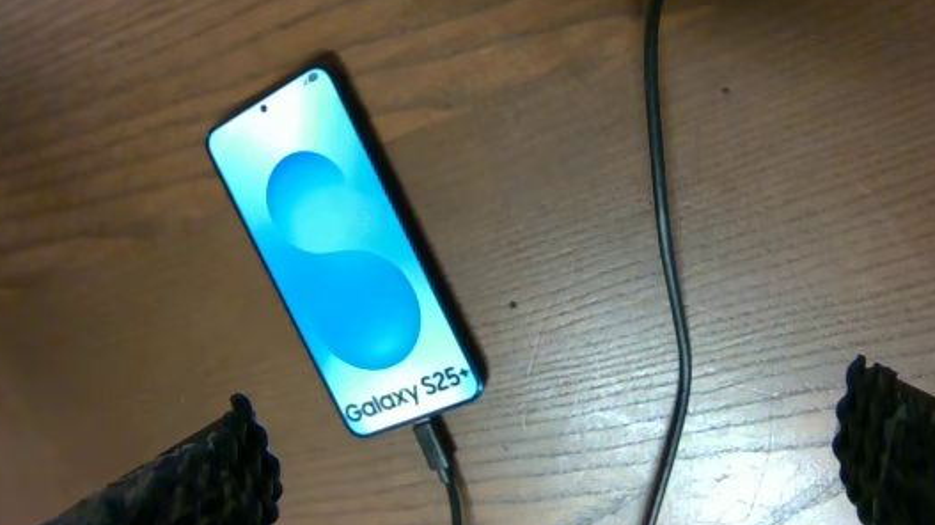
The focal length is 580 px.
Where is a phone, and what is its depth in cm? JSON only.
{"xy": [295, 148], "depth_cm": 24.7}
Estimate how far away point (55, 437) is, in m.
0.320
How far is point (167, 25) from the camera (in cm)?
26.0
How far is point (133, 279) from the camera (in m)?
0.289
